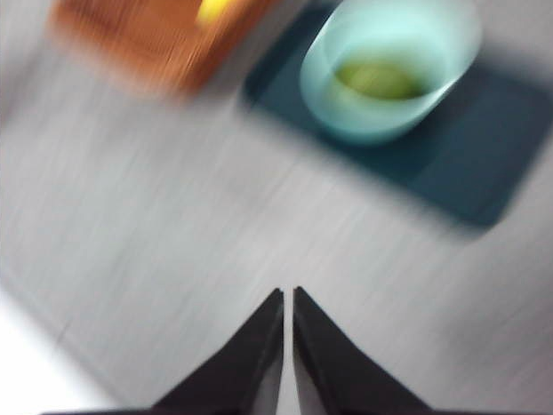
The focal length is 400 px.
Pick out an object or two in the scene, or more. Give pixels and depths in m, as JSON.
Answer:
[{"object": "bowl", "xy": [391, 67], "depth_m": 0.320}]

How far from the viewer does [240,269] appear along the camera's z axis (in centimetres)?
33.6

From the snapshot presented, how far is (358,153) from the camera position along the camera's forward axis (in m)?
0.356

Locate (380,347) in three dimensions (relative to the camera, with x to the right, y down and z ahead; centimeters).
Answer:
(7.6, 10.3, 29.3)

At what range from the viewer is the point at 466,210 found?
31.8 cm

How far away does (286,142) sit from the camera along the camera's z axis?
37.8 cm

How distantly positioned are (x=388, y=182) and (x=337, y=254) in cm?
7.7

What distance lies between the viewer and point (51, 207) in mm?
400

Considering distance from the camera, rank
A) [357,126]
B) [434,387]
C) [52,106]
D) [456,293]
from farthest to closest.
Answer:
[52,106], [357,126], [456,293], [434,387]

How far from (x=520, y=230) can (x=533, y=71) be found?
157 mm

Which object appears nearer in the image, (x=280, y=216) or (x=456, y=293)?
(x=456, y=293)

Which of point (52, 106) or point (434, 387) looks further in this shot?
point (52, 106)

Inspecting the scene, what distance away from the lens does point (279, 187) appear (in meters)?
0.361

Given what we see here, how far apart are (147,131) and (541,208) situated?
1.196 ft

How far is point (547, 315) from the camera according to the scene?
28.1cm

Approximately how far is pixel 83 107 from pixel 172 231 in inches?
7.67

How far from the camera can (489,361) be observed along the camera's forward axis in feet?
0.906

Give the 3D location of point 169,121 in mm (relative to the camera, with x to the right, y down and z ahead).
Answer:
(-110, -89, 415)
